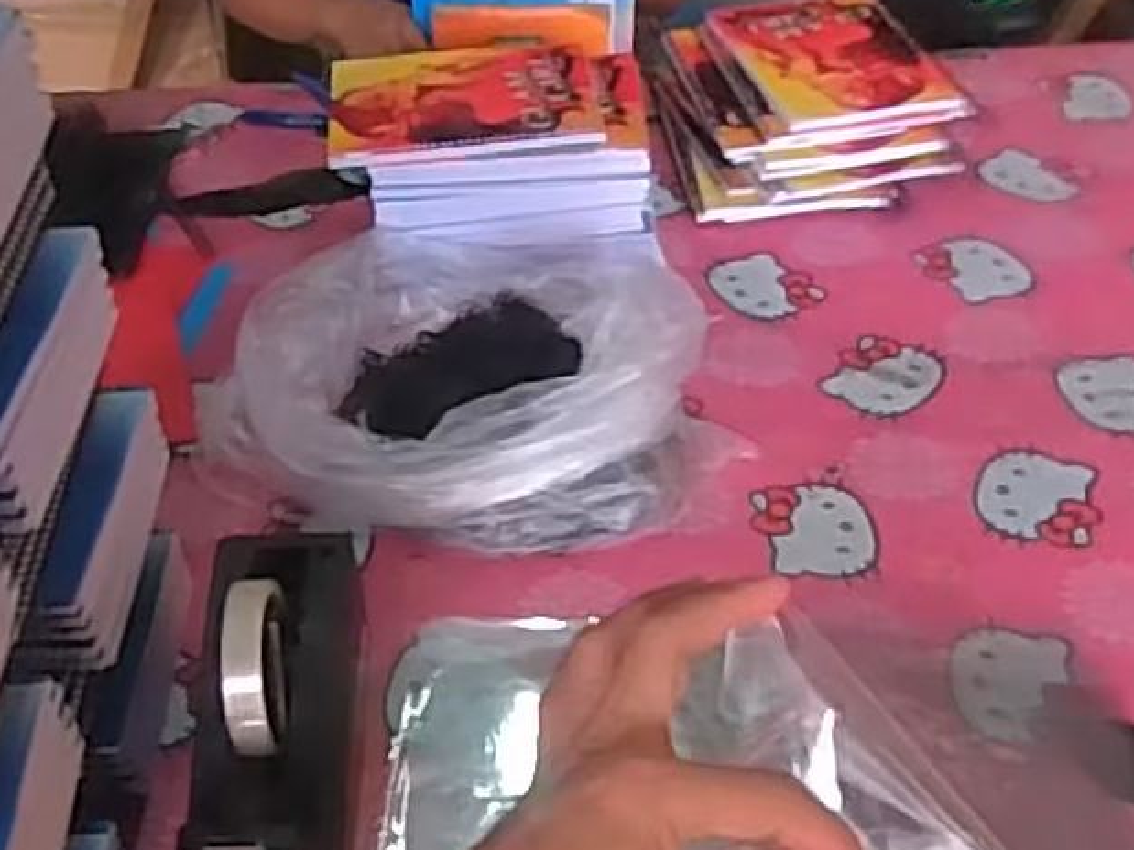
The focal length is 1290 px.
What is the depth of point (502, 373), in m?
0.800
